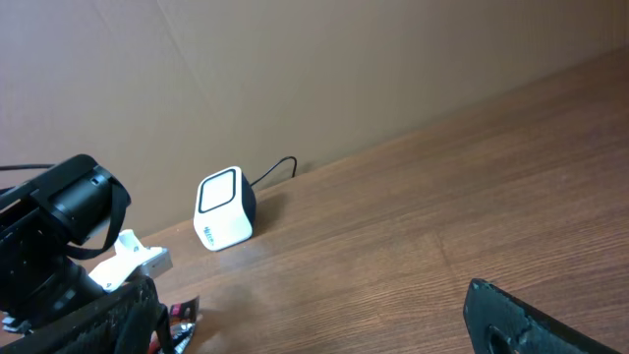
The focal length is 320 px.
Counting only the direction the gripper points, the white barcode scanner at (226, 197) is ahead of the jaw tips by 0.386 m.
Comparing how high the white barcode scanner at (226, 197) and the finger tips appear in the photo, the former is higher.
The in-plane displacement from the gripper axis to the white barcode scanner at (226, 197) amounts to 0.141 m to the left and 0.176 m down.
